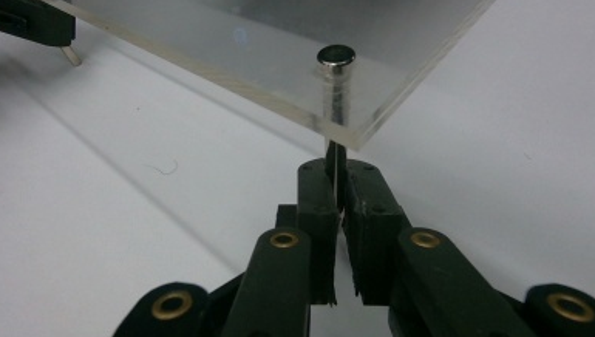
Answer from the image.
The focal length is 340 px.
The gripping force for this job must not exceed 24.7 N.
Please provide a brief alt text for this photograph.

Gripper jaws with a metal pin beside a clear sheet

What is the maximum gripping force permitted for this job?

The maximum permitted gripping force is 24.7 N.

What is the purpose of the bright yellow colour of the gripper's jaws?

The gripper's jaws are not bright yellow; they are black.

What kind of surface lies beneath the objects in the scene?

A plain white surface

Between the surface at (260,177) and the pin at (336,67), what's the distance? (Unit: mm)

About 67 mm.

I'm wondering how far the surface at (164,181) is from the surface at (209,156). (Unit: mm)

About 23 mm.

